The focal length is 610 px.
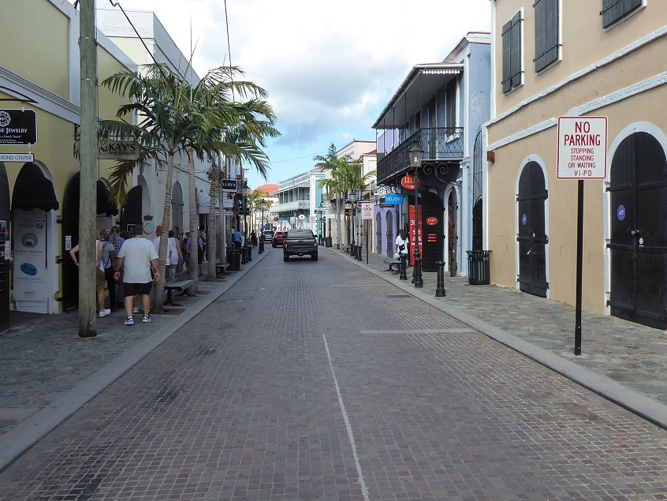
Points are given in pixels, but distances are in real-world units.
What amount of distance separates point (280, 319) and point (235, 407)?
566cm

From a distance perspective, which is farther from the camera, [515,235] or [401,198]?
[401,198]

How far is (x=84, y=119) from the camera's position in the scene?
9.43 m

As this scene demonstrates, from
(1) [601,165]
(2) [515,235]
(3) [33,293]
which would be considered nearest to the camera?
(1) [601,165]

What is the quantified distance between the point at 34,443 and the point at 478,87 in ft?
59.8

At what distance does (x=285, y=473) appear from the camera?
14.3ft

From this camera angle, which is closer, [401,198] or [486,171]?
[486,171]

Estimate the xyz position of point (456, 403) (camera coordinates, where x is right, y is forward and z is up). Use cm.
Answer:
(121, 605, -150)

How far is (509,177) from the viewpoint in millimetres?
16338

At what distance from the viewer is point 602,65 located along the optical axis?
1125 cm

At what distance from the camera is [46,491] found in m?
4.18

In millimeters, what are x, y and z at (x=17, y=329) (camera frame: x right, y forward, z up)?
(-5370, 10386, -1340)

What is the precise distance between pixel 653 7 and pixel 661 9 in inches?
7.6

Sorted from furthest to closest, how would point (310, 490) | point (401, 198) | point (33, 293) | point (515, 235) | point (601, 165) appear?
point (401, 198) > point (515, 235) > point (33, 293) > point (601, 165) > point (310, 490)

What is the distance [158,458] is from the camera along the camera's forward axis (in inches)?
185

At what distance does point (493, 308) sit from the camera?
1269cm

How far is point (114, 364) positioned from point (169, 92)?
23.9ft

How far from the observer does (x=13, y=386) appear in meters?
6.75

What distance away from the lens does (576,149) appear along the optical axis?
25.9ft

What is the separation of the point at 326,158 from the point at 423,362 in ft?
145

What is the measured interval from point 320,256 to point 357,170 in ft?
32.5

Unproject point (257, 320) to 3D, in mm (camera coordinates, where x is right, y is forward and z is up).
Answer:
(-1444, 11620, -1330)

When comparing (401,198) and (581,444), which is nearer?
(581,444)
